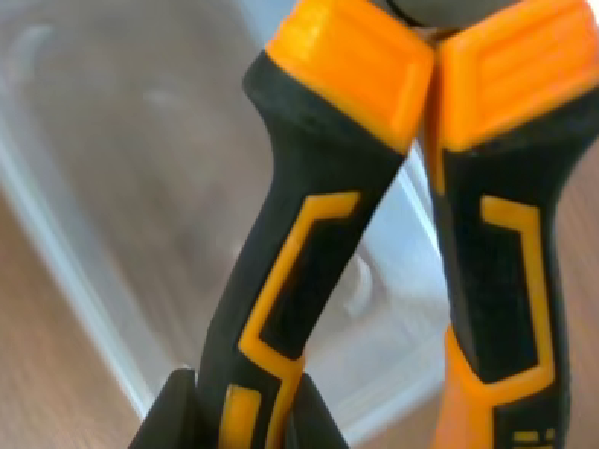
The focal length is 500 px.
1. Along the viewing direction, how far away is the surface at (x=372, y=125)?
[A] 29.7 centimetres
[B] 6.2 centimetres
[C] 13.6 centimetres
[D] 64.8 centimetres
B
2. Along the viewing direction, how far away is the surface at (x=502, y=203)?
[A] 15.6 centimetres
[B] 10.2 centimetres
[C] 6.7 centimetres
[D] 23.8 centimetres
C
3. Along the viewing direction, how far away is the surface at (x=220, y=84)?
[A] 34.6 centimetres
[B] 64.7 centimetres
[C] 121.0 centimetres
A
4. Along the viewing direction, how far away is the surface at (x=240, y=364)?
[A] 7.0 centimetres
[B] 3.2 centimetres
A
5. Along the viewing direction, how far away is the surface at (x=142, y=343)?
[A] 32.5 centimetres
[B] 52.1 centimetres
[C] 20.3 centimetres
A
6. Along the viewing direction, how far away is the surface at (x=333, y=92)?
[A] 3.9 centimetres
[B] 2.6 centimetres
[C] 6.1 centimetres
C
